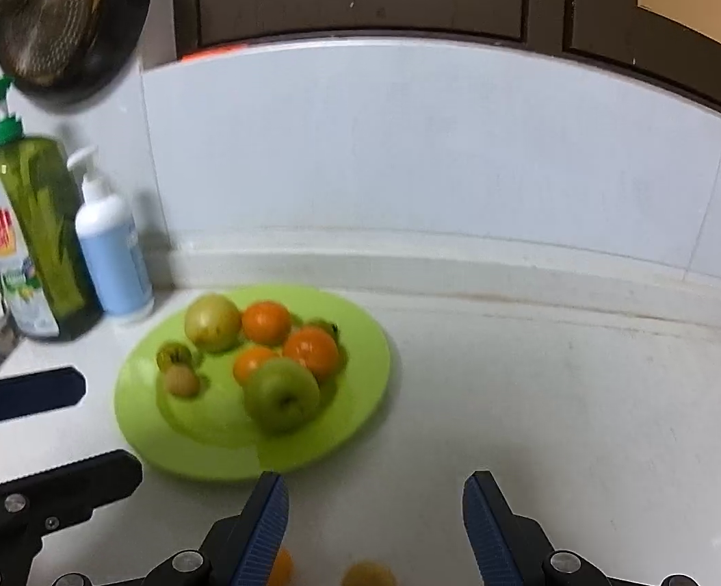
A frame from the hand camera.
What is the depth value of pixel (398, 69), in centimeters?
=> about 33.1 cm
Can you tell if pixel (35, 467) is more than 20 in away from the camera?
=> no
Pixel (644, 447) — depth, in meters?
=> about 0.253 m
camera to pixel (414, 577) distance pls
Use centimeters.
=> about 18.7 cm
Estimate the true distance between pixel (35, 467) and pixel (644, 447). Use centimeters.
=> about 47.9 cm
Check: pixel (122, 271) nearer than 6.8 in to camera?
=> no
